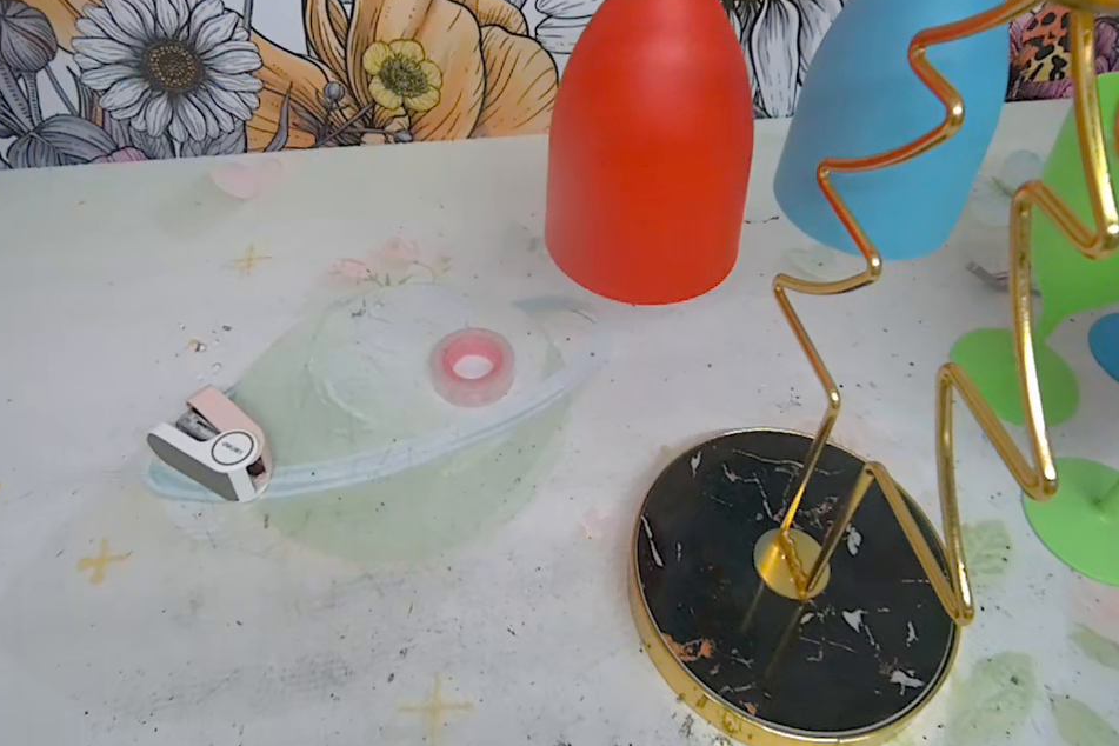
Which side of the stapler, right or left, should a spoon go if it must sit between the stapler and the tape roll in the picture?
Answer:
Right
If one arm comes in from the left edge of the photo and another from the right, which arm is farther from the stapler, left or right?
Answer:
Right
